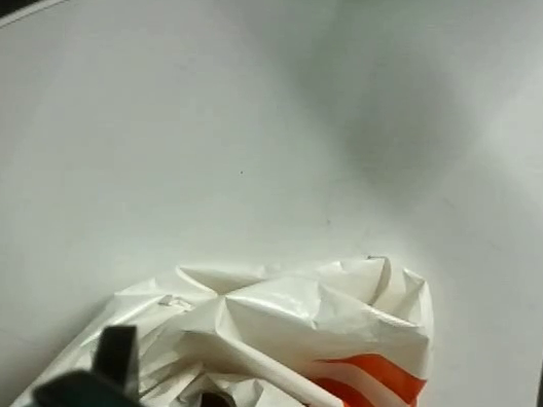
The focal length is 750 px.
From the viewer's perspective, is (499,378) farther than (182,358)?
Yes

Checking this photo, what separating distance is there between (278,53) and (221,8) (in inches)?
1.55

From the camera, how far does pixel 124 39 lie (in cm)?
38.6

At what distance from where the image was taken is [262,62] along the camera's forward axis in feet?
1.34

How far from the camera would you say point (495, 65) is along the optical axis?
43.5cm

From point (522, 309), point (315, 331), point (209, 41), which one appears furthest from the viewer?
point (522, 309)

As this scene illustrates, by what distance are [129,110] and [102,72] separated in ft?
0.08

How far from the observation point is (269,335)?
17.27 inches

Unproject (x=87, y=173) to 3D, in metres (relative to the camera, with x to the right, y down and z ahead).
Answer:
(-0.103, -0.017, 0.417)

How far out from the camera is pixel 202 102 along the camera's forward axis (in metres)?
0.41

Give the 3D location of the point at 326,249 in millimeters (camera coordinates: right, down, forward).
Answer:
(33, 29, 473)

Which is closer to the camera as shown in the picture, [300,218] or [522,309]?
[300,218]

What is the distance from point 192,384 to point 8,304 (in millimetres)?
123

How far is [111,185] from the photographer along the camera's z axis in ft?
1.39

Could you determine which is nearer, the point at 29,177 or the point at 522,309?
the point at 29,177

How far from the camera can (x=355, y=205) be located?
18.19 inches

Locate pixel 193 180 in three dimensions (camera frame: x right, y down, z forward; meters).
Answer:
(-0.045, -0.013, 0.433)

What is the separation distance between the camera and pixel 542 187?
1.574 feet

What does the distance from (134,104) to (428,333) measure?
8.60 inches

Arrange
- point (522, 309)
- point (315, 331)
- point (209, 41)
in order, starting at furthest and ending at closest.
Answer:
point (522, 309), point (315, 331), point (209, 41)

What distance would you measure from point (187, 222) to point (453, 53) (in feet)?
0.57

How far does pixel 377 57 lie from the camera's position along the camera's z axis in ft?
1.38

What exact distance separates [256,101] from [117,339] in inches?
11.36
